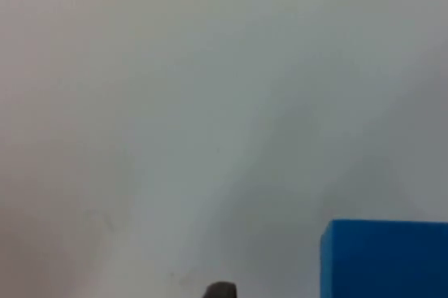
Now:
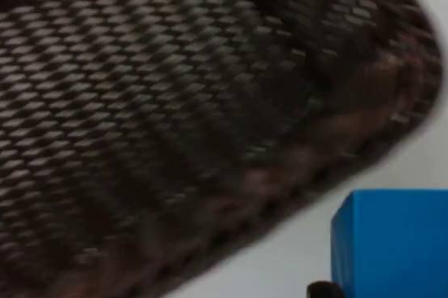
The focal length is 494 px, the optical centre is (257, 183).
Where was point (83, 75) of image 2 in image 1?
out of view
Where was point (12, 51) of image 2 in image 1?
out of view
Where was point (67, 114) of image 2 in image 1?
out of view
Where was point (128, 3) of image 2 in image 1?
out of view
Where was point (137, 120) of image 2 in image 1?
out of view
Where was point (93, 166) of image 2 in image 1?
out of view
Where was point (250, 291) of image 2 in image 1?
out of view
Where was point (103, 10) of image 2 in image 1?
out of view
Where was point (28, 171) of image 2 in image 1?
out of view
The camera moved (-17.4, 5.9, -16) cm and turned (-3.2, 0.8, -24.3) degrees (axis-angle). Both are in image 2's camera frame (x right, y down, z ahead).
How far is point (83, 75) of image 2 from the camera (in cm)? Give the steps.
Match in image 1: out of view, so can't triangulate
Depth ≈ 34.8 cm
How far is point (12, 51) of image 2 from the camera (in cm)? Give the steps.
Match in image 1: out of view, so can't triangulate
Depth ≈ 34.9 cm
